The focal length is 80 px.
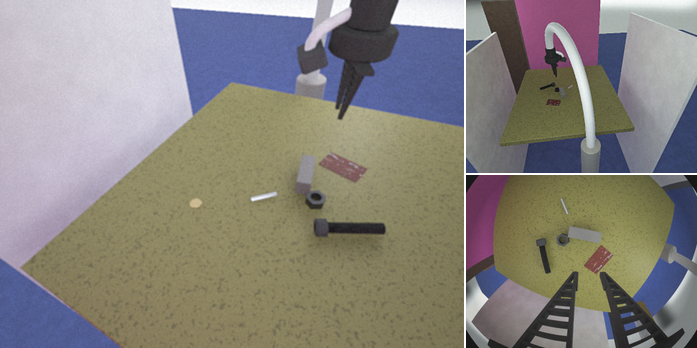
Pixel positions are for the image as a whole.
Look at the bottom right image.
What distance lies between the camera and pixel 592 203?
0.629ft

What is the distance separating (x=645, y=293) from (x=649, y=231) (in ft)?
6.84

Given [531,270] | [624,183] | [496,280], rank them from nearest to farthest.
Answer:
[624,183] → [531,270] → [496,280]

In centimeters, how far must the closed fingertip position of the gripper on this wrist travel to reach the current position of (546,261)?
18.4

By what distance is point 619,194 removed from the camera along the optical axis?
17.4 centimetres

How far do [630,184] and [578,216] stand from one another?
0.713 ft

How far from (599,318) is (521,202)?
29.15 inches

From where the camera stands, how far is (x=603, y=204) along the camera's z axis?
0.19 meters

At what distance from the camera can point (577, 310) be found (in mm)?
485

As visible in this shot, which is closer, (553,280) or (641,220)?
(641,220)

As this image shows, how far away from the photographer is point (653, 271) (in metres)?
1.29

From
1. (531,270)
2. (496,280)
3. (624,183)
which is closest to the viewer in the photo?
(624,183)

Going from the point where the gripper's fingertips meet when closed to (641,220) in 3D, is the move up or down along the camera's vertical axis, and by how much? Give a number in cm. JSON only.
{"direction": "up", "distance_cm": 15.0}

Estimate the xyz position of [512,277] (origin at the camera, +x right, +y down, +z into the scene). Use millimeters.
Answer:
(-322, 76, 295)

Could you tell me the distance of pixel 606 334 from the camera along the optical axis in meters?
0.37

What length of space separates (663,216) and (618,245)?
257mm

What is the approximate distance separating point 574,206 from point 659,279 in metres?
2.37

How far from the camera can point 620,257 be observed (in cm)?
25.4

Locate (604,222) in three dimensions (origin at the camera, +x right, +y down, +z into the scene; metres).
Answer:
(0.065, -0.111, 0.213)

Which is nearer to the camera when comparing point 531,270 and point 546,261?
point 546,261

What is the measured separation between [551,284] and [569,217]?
9.55 inches

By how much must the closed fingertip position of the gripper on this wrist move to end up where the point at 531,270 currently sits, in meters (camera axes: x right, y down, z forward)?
(-0.197, 0.020, 0.181)

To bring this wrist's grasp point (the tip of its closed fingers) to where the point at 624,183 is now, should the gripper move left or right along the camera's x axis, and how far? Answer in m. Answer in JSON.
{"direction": "right", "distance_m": 0.126}

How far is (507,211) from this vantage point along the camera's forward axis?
0.18m

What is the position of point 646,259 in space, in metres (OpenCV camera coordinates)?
(0.251, -0.008, 0.255)

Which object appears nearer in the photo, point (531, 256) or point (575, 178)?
point (575, 178)

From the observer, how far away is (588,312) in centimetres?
50.4
